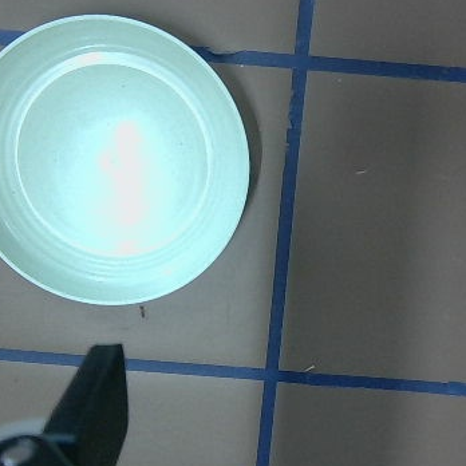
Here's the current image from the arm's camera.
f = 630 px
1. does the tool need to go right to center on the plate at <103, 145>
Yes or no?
no
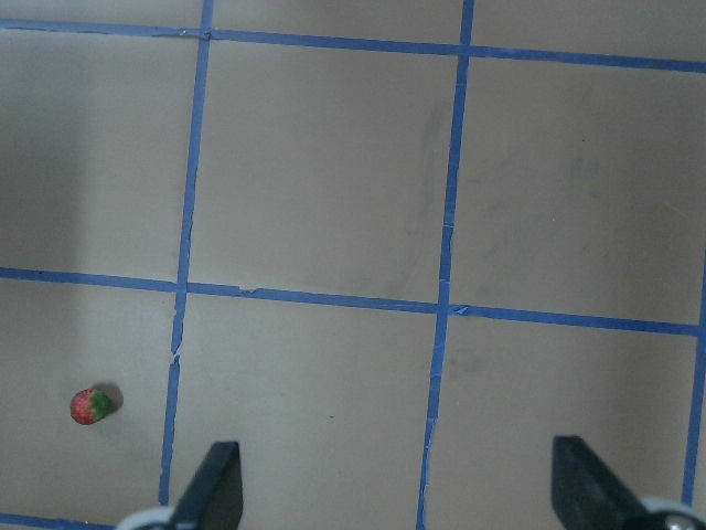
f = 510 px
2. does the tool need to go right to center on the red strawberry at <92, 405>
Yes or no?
no
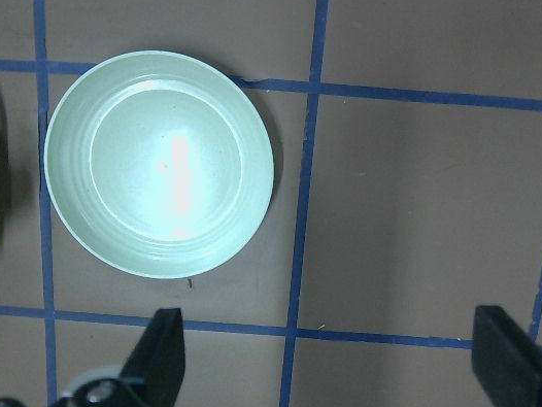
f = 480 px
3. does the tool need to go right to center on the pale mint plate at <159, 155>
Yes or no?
no
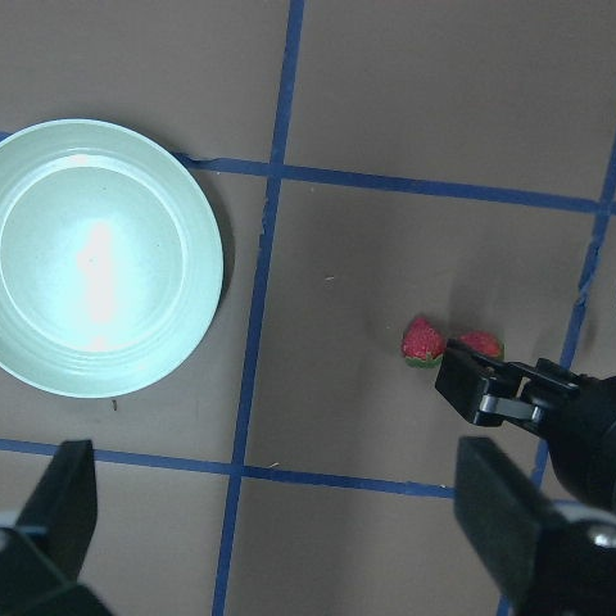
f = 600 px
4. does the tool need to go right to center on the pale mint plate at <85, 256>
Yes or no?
no
